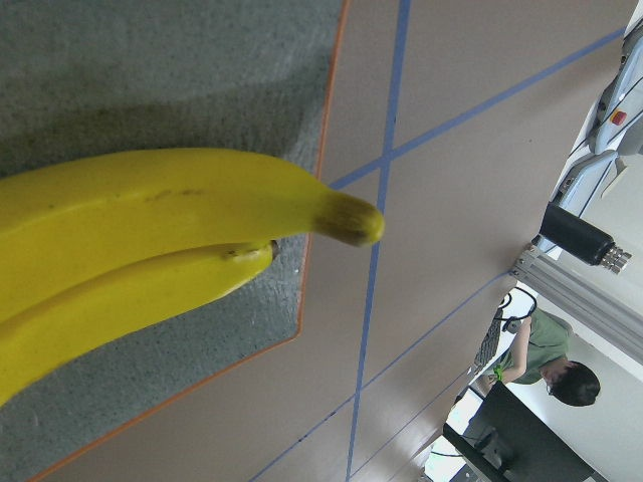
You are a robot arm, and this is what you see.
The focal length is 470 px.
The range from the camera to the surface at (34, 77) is 13.8 centimeters.
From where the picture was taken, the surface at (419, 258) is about 52.4 centimeters away.
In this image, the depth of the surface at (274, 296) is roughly 27.0 centimeters.
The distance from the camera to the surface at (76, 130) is 16.0 centimeters.
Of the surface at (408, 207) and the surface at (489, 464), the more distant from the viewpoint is the surface at (489, 464).
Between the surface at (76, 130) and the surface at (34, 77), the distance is 2.4 centimeters.
